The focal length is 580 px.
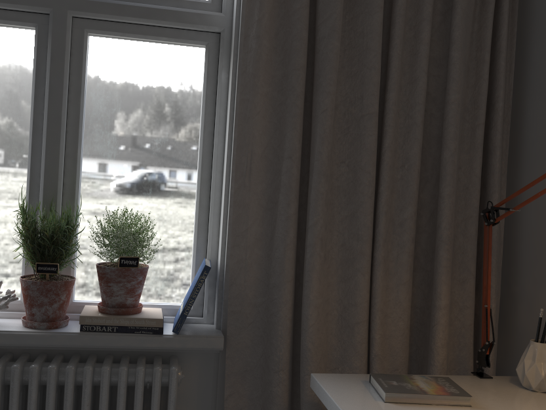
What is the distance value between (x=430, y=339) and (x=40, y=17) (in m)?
1.52

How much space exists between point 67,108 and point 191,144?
39cm

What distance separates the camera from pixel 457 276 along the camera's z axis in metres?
1.78

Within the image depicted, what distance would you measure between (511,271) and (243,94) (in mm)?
1001

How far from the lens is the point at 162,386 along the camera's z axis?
65.9 inches

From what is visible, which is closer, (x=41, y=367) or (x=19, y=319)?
(x=41, y=367)

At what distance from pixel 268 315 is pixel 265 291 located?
0.23 ft

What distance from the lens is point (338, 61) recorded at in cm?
168

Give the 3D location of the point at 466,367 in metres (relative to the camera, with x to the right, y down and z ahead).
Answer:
(0.58, 0.49, 1.76)

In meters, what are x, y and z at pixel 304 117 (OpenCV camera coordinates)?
(0.09, -0.27, 1.76)

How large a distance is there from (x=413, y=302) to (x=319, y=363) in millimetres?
373

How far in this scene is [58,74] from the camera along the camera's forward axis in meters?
1.74

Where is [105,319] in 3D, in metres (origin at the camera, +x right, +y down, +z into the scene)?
(-0.48, 0.32, 1.64)

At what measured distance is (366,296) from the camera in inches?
67.3

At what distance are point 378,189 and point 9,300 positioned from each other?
44.2 inches

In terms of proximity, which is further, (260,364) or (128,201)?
(128,201)

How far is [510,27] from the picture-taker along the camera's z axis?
5.94 feet

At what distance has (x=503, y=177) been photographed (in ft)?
5.91

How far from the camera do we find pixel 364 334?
1.71 metres

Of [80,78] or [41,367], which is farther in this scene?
[80,78]

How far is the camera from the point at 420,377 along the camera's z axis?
4.89 ft
